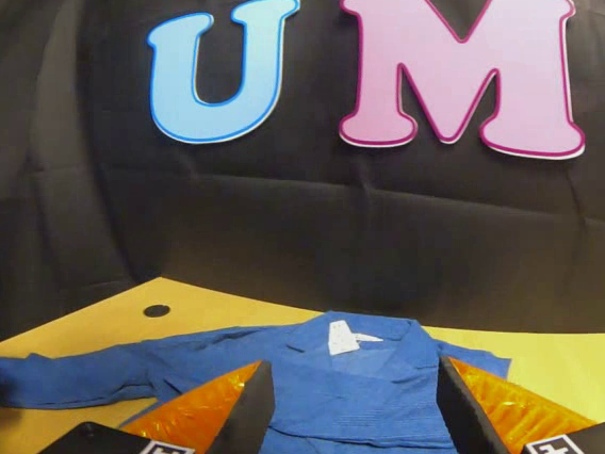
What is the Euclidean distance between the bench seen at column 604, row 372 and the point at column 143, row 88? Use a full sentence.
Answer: A string stretched from the bench seen at column 604, row 372 to the point at column 143, row 88 would measure 1002 mm.
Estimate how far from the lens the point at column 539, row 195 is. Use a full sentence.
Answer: Looking through the camera, the point at column 539, row 195 is about 407 mm away.
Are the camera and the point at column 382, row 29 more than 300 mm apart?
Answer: Yes.
